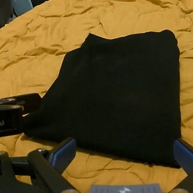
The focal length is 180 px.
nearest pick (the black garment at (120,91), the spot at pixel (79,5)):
The black garment at (120,91)
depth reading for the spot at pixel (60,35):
25 inches
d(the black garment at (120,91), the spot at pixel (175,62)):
5 inches
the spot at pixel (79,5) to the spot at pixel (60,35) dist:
13 inches
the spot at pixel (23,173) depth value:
3 inches
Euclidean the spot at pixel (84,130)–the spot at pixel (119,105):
3 inches
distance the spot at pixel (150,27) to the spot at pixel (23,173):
23 inches
